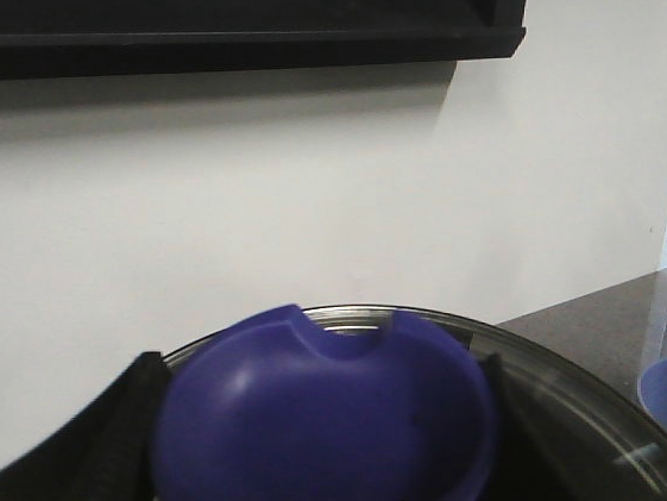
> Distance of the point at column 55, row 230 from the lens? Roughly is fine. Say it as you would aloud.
forty centimetres
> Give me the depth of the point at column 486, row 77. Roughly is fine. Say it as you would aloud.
fifty-five centimetres
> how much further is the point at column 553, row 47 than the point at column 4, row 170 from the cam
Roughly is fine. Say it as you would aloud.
twenty-two centimetres
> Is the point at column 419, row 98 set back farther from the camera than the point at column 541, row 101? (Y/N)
N
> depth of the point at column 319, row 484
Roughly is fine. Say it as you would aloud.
nine centimetres
